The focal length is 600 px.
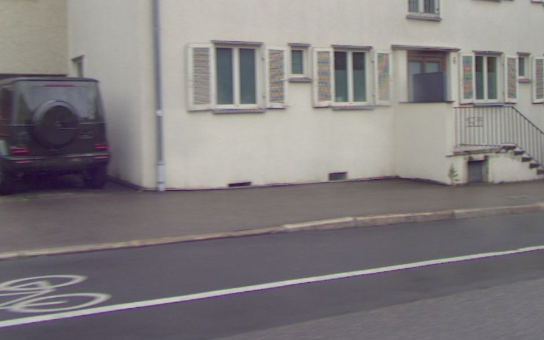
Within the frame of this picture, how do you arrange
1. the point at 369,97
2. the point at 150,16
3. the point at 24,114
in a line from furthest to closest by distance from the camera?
the point at 369,97, the point at 150,16, the point at 24,114

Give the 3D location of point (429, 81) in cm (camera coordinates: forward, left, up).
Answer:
(1355, -342, 187)

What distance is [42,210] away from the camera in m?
9.62

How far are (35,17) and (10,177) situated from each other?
18.7 feet

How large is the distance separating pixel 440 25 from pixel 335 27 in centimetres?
336

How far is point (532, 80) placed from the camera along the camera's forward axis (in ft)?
56.3

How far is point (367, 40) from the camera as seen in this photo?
44.8 feet

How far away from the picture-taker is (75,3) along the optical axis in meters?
13.2

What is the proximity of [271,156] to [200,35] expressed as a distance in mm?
2822

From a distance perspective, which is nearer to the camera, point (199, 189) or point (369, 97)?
point (199, 189)

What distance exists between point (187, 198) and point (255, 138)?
188cm

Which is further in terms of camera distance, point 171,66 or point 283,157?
point 283,157

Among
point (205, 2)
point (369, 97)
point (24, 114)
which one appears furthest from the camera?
point (369, 97)

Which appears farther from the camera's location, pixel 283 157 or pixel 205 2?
pixel 283 157

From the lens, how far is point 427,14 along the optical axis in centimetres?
1468

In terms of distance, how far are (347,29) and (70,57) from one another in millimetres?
6493

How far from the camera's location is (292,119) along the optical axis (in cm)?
1253

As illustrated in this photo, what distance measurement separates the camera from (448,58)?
15034mm

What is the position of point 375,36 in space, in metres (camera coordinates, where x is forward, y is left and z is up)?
(13.76, -2.33, 2.92)

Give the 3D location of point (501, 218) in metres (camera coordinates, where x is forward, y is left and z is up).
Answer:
(9.29, -3.30, -0.65)

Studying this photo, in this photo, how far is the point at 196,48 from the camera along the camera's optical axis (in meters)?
11.1

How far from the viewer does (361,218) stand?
28.9ft

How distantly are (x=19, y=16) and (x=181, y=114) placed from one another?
5420 mm
